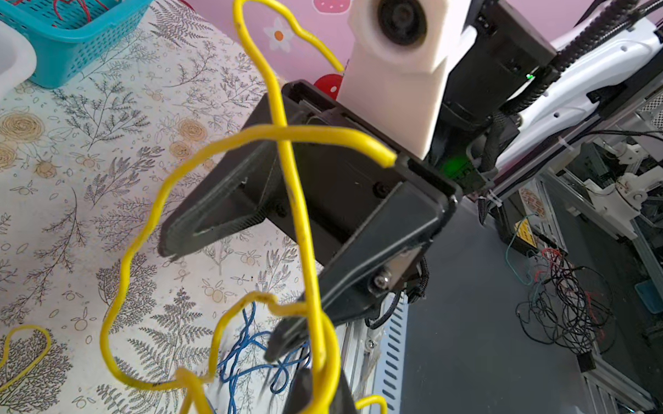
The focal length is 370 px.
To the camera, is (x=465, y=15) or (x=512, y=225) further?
(x=512, y=225)

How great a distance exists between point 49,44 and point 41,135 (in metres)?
0.09

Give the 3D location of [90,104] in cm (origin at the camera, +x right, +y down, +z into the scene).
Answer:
(-28.9, -11.6, 42.5)

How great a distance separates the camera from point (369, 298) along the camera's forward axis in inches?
6.93

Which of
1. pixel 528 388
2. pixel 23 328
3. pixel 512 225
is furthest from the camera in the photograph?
pixel 512 225

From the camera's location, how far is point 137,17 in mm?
490

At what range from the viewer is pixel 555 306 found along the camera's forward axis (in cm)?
76.3

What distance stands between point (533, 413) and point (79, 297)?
0.61 m

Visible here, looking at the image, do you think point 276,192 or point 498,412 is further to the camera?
point 498,412

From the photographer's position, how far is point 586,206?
1.18 meters

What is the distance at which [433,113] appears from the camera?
0.16 metres

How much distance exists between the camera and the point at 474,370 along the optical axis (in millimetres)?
550

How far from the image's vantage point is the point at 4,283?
0.990 ft

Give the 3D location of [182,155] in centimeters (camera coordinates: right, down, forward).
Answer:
(-19.1, -6.3, 46.2)

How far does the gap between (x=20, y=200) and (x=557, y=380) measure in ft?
2.58

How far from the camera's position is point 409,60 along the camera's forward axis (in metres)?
0.13

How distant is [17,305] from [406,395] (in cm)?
40.6

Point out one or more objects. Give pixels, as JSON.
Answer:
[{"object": "blue cable", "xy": [233, 372]}]
